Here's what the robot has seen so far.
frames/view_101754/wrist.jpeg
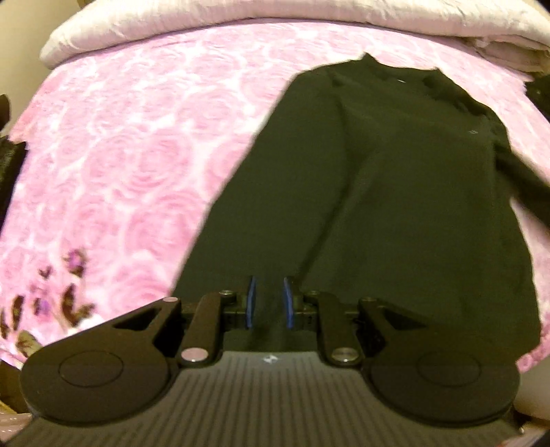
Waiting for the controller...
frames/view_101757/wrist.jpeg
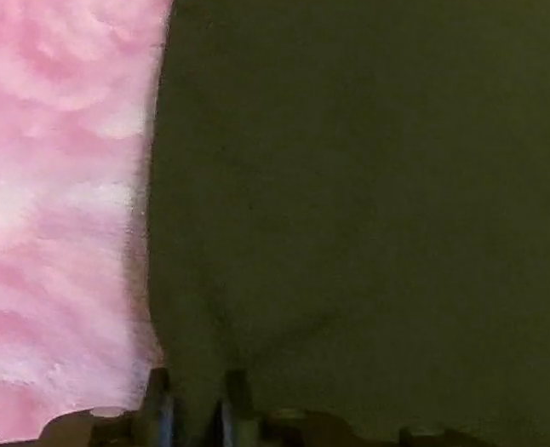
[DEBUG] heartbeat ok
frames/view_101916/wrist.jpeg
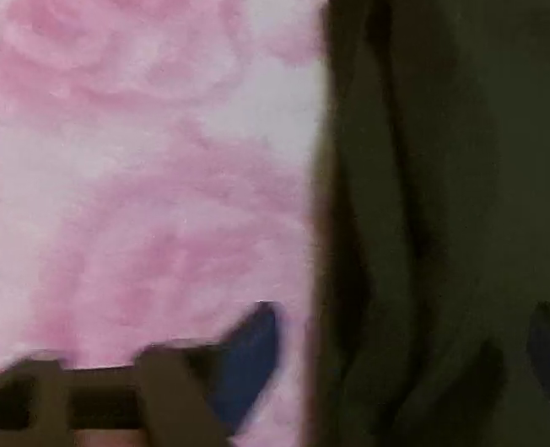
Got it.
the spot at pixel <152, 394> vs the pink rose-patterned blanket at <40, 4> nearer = spot at pixel <152, 394>
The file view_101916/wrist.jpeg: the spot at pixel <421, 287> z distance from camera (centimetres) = 16.9
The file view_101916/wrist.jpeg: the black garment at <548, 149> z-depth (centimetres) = 19.4
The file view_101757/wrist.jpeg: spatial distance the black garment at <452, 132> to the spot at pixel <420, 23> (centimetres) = 4.9
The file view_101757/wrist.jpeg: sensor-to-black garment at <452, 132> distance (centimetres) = 23.7
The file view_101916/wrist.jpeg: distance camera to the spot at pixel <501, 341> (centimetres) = 17.7
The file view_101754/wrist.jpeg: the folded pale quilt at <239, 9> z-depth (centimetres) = 46.9
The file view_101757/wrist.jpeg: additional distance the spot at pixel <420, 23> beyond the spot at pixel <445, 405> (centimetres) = 5.7
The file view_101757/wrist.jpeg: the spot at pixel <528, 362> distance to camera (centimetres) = 20.8
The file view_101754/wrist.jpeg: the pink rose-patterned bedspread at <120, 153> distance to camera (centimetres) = 34.9
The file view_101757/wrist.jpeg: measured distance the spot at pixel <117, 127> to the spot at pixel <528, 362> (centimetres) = 15.8
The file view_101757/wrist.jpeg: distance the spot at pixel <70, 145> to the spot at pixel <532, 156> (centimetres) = 19.0
